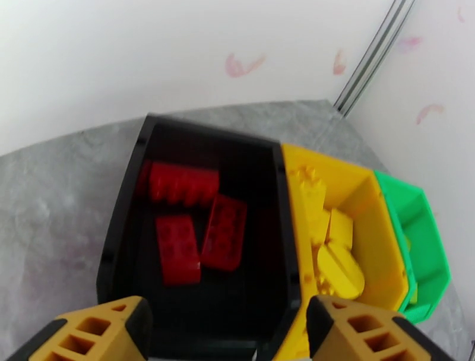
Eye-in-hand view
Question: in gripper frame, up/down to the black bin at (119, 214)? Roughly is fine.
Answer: up: 6 mm

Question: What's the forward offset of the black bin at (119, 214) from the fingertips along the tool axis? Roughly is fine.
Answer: 56 mm

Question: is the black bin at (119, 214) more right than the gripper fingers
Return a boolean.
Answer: false

